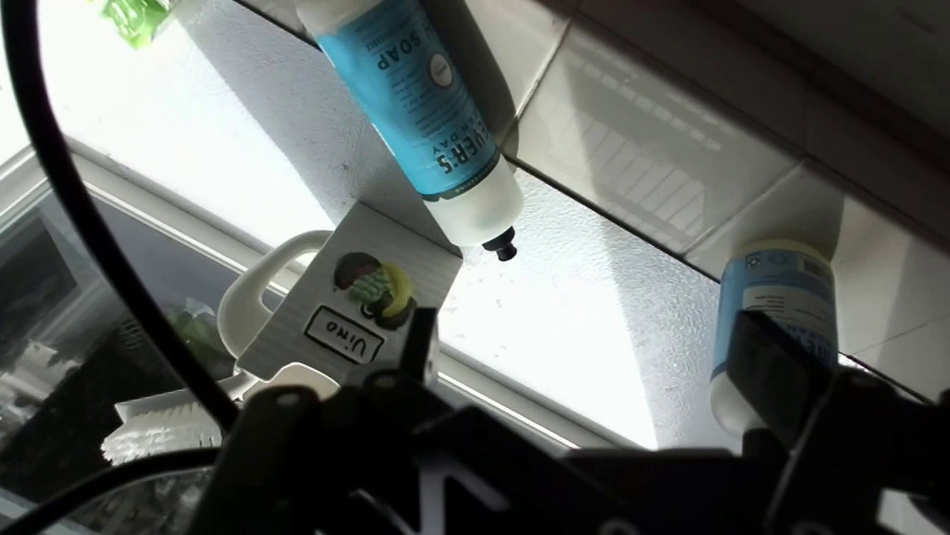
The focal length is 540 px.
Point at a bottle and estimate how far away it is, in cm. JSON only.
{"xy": [374, 34], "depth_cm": 28.4}
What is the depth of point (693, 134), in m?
0.322
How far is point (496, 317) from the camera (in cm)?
54.2
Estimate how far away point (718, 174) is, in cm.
33.5
